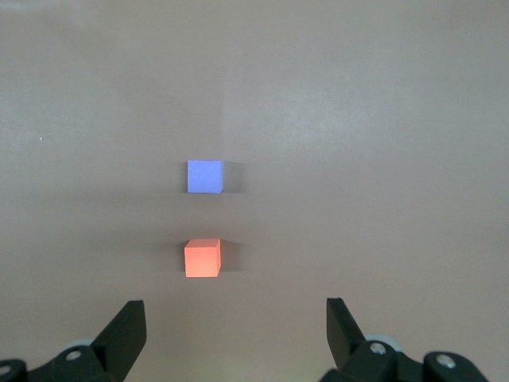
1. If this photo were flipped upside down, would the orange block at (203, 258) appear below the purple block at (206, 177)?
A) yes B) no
B)
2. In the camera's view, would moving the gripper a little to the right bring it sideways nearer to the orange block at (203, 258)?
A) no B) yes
A)
